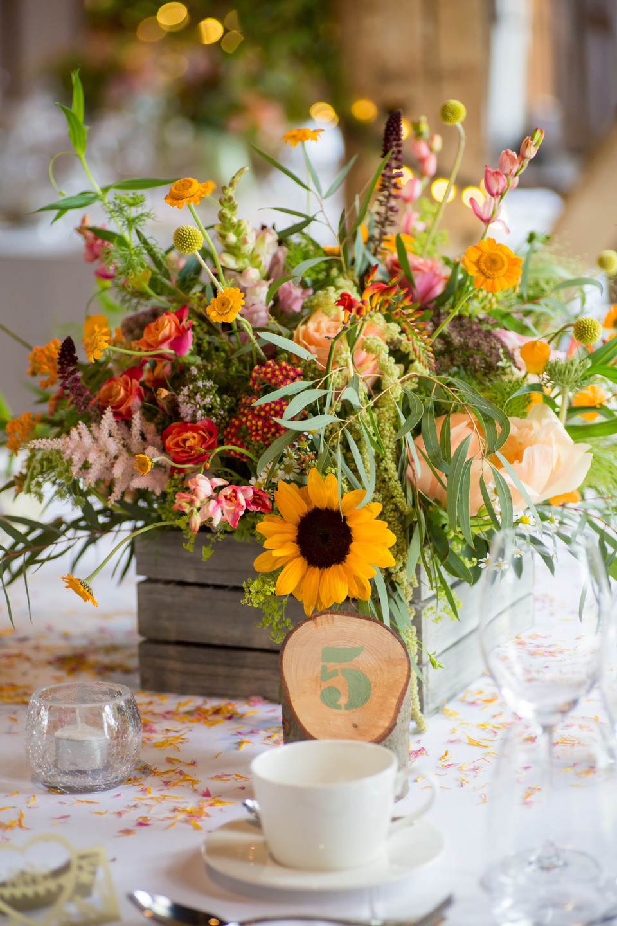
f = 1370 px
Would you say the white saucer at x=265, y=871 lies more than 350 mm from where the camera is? yes
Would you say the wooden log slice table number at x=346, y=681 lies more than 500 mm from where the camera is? yes
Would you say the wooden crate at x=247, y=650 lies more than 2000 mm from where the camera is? no
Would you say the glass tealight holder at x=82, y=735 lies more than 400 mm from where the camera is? yes
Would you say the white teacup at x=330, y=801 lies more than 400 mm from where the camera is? yes
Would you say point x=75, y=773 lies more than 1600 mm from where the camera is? no
